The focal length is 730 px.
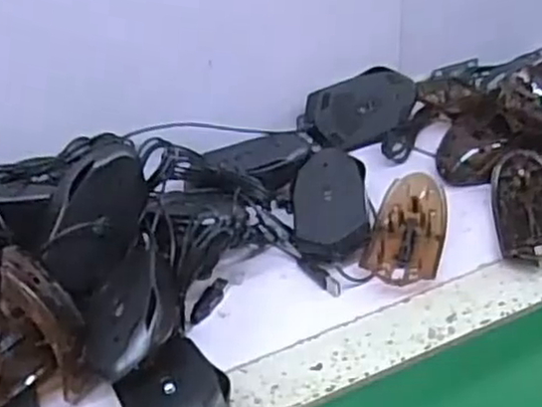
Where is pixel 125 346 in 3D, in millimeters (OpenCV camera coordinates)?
(-92, 91, 466)

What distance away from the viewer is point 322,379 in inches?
20.04

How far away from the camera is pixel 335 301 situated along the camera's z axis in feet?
1.851

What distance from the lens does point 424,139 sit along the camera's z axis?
71.6cm

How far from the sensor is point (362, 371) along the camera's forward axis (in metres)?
0.511

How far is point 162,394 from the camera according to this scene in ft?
1.535

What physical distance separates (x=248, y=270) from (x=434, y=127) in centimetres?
25.7

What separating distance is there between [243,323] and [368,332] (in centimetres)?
9.6

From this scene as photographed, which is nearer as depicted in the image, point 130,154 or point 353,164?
point 130,154

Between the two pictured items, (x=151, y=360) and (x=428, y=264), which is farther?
(x=428, y=264)

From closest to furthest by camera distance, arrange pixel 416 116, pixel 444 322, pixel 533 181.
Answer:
pixel 444 322, pixel 533 181, pixel 416 116

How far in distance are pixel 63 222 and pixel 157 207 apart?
0.249ft

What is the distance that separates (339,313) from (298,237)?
75 millimetres

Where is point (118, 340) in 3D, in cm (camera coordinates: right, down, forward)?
(-9.8, 8.9, 47.4)

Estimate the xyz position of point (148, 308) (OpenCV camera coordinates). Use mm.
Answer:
(-79, 68, 472)

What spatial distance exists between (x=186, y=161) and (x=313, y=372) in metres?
0.239

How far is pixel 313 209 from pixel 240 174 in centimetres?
7.1

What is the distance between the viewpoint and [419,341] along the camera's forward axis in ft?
1.729

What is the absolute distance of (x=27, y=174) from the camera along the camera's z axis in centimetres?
62.8

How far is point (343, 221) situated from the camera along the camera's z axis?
59.1 centimetres

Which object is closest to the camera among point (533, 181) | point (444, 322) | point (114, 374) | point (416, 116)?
point (114, 374)

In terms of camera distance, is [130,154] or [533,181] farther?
[533,181]

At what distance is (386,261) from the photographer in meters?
0.590
